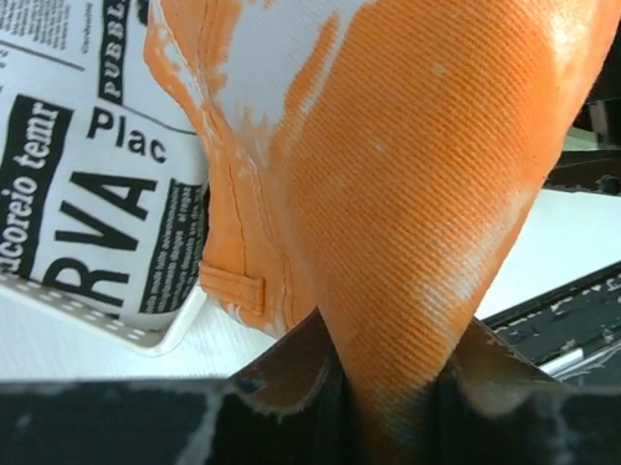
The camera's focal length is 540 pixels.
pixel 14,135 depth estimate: 14.3 in
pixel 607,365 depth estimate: 18.9 in
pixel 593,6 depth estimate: 3.0 in
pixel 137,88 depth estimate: 13.7 in
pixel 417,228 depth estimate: 3.2 in
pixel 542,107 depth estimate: 3.1 in
